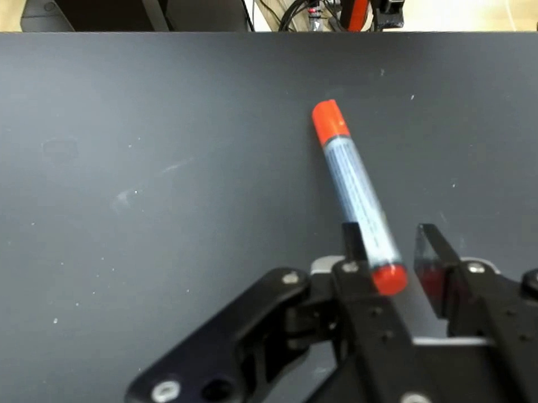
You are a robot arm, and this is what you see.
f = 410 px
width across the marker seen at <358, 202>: 18 mm.
